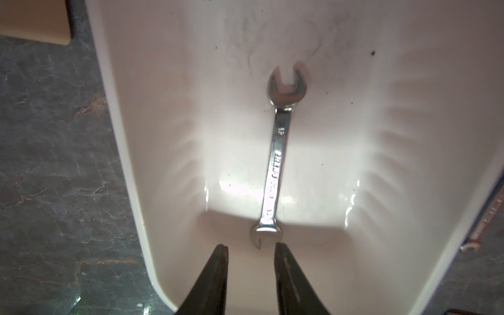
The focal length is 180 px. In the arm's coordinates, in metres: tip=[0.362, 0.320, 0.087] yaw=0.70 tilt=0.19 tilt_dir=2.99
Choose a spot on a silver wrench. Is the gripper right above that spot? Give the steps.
Silver wrench: pixel (276, 163)
Spot straight below the gripper: (259, 191)
Offset right in the picture ~ 0.013 m
Offset up in the picture ~ 0.025 m
Picture right, in the arm's axes = (cos(yaw), sin(yaw)) = (cos(0.70), sin(0.70)) = (0.765, 0.644)
Picture up, in the arm's axes = (-sin(yaw), cos(yaw)) = (-0.644, 0.765)
Move = offset right * picture right + offset up * picture up = 0.013 * (0.765, 0.644) + 0.025 * (-0.644, 0.765) = (-0.006, 0.027) m
Target = tip + move = (0.362, 0.320) + (-0.006, 0.027) = (0.356, 0.347) m
Length of the move = sqrt((-0.006)**2 + 0.027**2) = 0.028 m
Lined up (within 0.02 m)? 0.028 >= 0.02, so no
